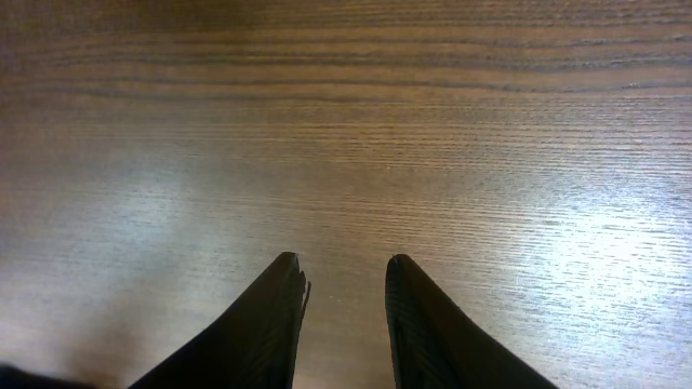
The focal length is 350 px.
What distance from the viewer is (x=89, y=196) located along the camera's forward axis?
0.877 feet

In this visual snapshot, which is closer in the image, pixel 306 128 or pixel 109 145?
pixel 306 128

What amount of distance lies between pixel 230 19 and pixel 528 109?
165mm

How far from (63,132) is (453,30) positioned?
26.8 cm

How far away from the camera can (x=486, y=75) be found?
0.17 meters

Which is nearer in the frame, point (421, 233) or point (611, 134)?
point (611, 134)

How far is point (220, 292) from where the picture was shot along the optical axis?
27.8cm

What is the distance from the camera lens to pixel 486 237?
20.9 centimetres

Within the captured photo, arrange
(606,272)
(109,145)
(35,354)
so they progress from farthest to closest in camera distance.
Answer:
(35,354), (109,145), (606,272)

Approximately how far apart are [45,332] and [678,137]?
53.0cm

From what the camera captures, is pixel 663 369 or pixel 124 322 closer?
pixel 663 369

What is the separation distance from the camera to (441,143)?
0.633 feet

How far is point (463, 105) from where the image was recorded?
0.598 ft

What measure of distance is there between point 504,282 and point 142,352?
1.086 ft

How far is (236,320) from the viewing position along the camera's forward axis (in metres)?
0.06

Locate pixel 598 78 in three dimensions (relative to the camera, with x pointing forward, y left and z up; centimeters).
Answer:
(16.4, -12.1, 5.4)

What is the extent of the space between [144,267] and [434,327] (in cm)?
28.8

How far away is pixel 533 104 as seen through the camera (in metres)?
0.17

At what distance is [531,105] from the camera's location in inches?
6.90

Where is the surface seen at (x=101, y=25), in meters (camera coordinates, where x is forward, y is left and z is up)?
(0.209, 0.146, 0.101)

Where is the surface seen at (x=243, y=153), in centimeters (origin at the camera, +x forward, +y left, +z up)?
(22.3, 6.3, 2.5)

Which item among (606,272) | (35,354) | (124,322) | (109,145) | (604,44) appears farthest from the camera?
(35,354)
